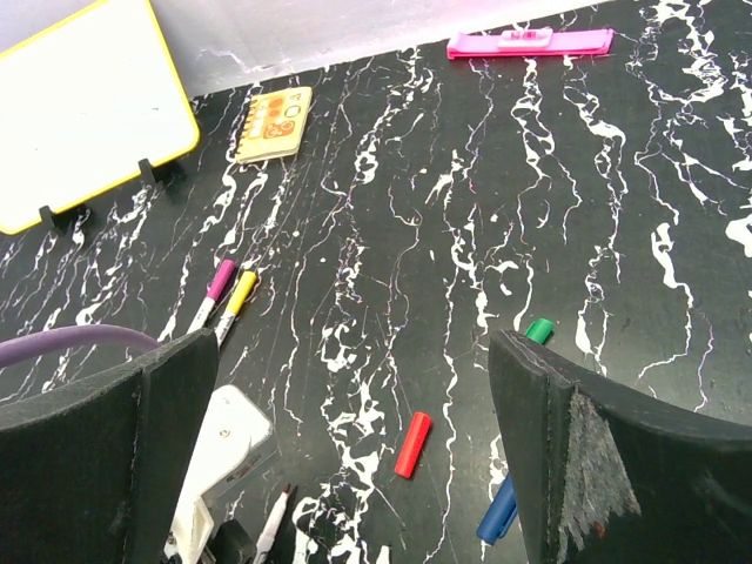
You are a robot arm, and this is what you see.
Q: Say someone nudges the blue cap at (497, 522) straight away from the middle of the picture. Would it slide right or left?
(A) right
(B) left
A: A
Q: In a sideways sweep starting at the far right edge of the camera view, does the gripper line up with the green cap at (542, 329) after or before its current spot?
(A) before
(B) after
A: A
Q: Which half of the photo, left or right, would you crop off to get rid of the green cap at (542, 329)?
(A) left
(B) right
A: B
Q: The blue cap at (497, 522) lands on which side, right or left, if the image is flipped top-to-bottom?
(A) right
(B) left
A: A
